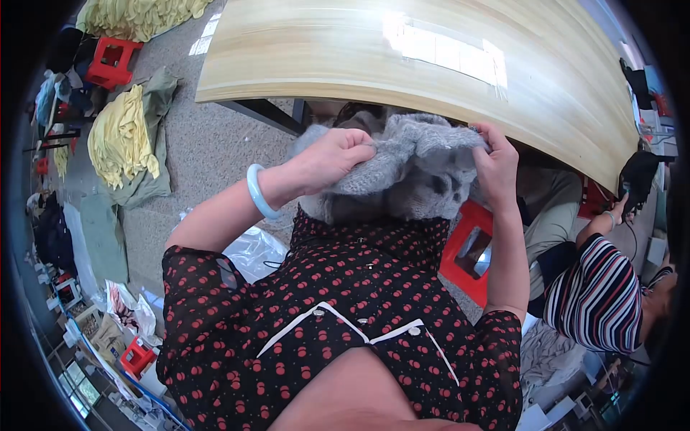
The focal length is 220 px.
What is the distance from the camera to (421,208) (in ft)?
1.184

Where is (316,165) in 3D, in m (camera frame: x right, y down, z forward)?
(-0.030, -0.049, 0.221)

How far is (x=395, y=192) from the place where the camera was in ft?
1.233

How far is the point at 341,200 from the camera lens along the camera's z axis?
385 millimetres

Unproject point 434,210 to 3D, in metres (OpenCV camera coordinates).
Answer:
(0.180, -0.006, 0.425)

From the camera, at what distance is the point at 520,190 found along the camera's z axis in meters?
0.737

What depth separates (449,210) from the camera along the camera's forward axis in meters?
0.443

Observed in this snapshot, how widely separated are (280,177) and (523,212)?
1.009 meters

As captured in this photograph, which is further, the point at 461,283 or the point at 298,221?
the point at 461,283

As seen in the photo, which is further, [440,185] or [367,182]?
[440,185]

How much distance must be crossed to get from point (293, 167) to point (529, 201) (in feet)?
3.282

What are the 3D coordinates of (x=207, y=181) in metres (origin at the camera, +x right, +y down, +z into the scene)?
(-0.770, -0.177, 1.054)

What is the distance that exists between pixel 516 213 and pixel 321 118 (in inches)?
37.44

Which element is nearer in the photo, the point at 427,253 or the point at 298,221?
the point at 427,253

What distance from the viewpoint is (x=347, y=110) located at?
476mm

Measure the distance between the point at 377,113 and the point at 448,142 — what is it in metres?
0.233

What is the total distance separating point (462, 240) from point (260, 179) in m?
0.970

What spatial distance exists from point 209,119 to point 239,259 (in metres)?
0.797

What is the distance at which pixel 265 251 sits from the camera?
1.099 metres

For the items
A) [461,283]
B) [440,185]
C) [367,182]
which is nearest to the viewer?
[367,182]

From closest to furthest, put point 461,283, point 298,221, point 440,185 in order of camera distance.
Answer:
point 440,185, point 298,221, point 461,283

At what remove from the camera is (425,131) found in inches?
10.30

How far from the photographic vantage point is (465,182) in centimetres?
39.5
